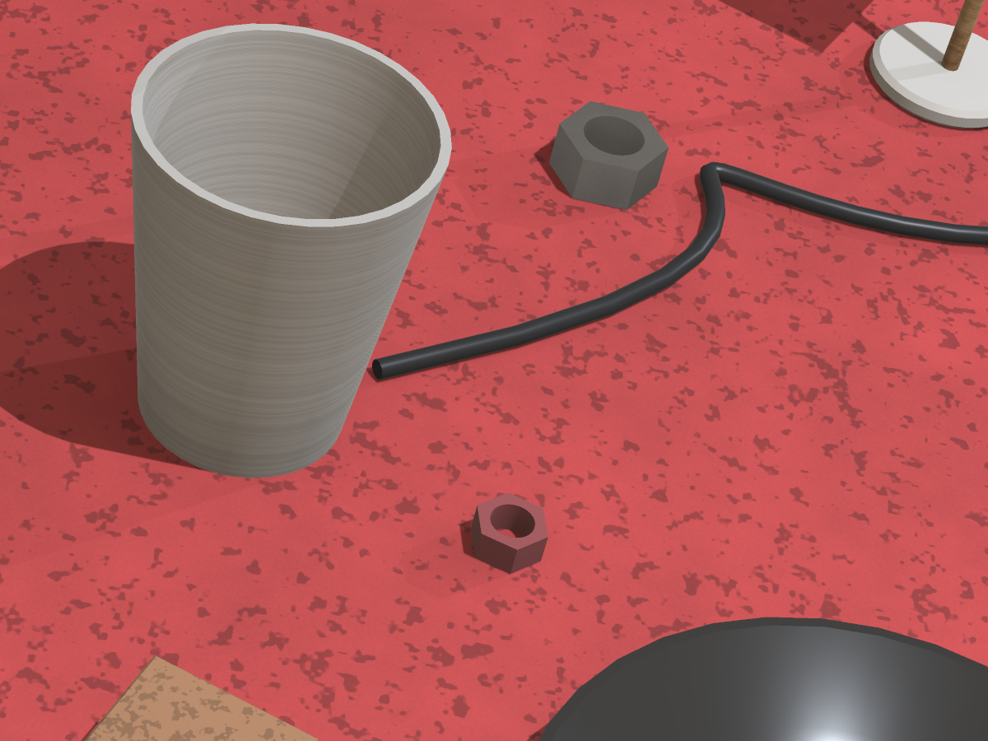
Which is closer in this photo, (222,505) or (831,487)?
(222,505)

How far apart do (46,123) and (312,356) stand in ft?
0.593

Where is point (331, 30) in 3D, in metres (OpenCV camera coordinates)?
(-0.056, -0.117, 0.946)

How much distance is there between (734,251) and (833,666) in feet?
0.643

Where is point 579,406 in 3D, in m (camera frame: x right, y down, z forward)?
(0.026, 0.011, 0.830)

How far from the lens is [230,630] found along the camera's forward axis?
0.738m

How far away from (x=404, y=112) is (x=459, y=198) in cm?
13.4

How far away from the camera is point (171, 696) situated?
67.4 cm

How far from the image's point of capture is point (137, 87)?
28.74 inches

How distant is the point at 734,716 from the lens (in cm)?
73.4

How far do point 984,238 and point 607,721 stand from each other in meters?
0.285

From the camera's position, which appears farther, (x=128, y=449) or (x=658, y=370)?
(x=658, y=370)

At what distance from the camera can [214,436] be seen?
76.8 cm

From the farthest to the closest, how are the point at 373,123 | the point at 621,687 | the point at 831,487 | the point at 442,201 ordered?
the point at 442,201 → the point at 831,487 → the point at 373,123 → the point at 621,687

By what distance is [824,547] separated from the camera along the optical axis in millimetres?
806

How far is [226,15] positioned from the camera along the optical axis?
0.940 meters

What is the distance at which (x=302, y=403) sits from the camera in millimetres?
760

